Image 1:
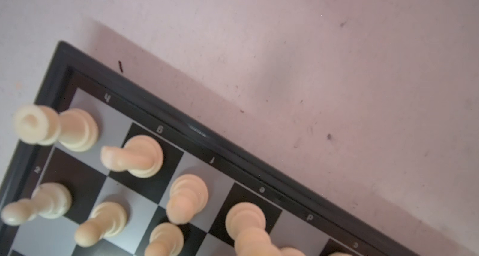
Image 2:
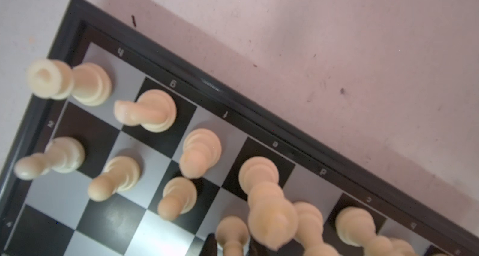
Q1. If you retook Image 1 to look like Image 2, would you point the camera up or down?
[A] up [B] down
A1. B

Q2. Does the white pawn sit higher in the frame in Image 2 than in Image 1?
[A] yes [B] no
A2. A

